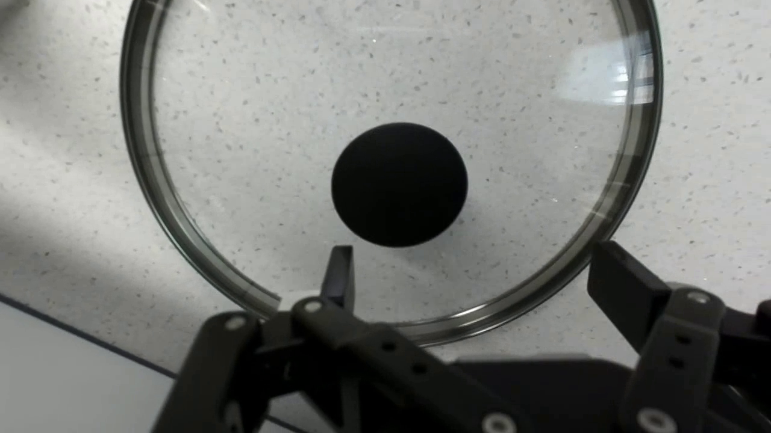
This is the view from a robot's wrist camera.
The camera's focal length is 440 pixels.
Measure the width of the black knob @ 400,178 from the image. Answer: 5.7cm
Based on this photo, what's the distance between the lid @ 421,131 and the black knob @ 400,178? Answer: 2.2cm
